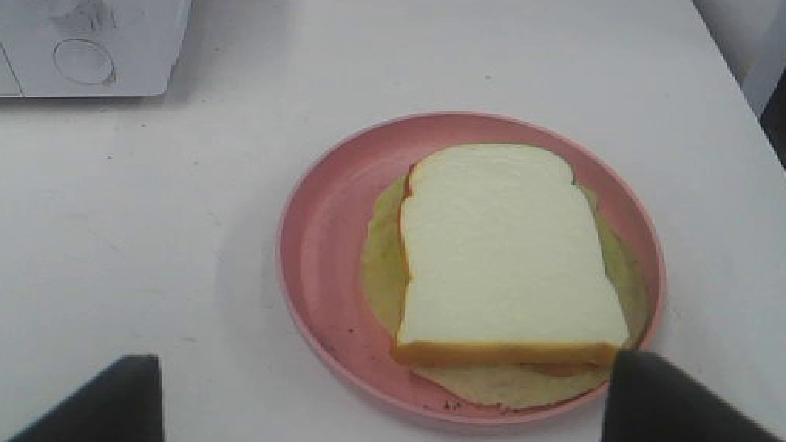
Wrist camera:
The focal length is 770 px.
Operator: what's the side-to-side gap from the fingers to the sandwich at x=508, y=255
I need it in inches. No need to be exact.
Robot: 3 inches right, approximately.
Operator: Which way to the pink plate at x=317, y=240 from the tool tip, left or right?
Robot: My answer: left.
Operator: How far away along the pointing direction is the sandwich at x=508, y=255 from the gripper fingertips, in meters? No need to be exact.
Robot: Something like 0.25 meters.
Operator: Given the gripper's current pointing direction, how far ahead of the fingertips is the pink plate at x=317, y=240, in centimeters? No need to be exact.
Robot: Still 31 centimeters.
